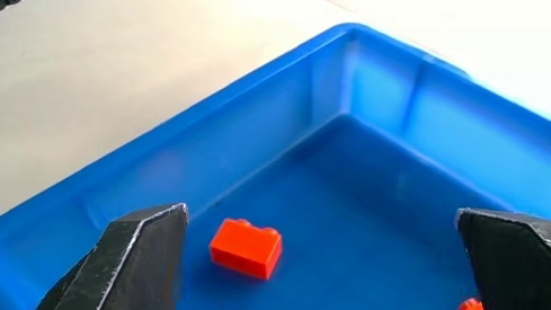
Prompt: How long is the orange block at <246, 249>, as best you can tell? A rough figure will do. Write numbers in words.
Response: Thirty-five millimetres

Prompt: Estimate the orange block at <246, 249>'s real width, not how big it looks in the image. A rough figure will do. Write numbers in words.
Response: Twenty-five millimetres

